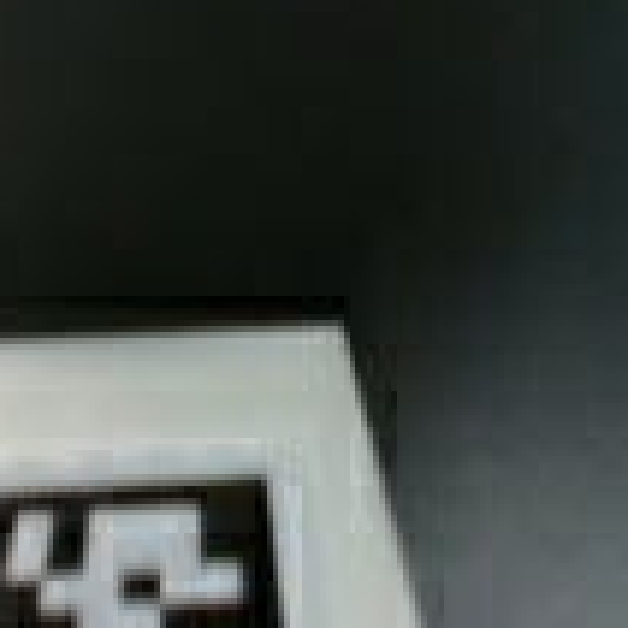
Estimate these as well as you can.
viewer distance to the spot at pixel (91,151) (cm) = 8.6
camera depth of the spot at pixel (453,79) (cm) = 9.0
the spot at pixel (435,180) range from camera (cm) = 9.1
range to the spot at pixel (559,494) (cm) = 9.9
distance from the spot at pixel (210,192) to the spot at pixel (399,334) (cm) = 2.0
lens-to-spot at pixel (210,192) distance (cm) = 8.8
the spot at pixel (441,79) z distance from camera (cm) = 9.0
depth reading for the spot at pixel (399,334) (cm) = 9.3
